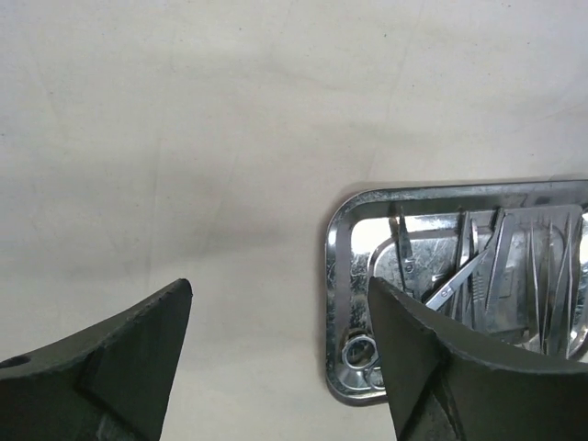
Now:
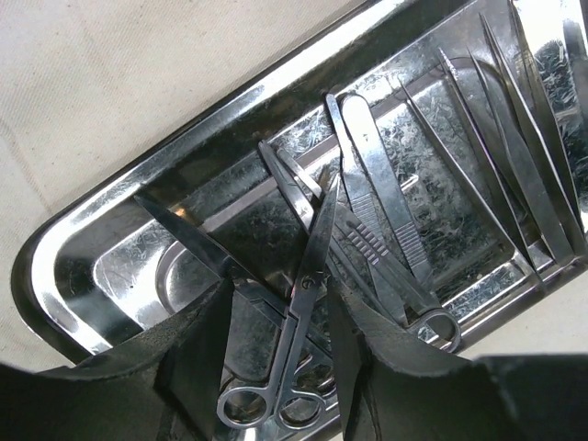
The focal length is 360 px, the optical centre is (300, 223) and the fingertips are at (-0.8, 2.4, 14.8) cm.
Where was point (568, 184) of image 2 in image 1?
[572, 313]
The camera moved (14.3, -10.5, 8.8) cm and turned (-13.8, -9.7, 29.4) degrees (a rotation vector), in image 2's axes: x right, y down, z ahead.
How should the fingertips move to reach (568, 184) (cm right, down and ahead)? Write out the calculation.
In image 1: (572, 313)
Lens distortion: small
With the camera's turn undone = (572, 313) rotated by (13.8, 9.7, -29.4) degrees = (675, 47)
Disparity in y = 47 - 184 = -137 px
Pixels from centre = 47 - 223 = -176 px
Depth = (focal length * move down - pixels from centre * move ahead) / disparity = (360 * (-10.5) - (-176) * 8.8) / (-137) = (-3780 - (-1548.8)) / (-137) = -2231.2 / (-137) = 16.3 cm
Right of the camera: about 12.4 cm
Down from the camera: about -1.8 cm
From the fingertips = (right, down, depth) - fingertips = (12.4, -1.8, 16.3) - (-0.8, 2.4, 14.8) = (13.2, -4.2, 1.5) cm
Would closing now pinch that exact spot? no
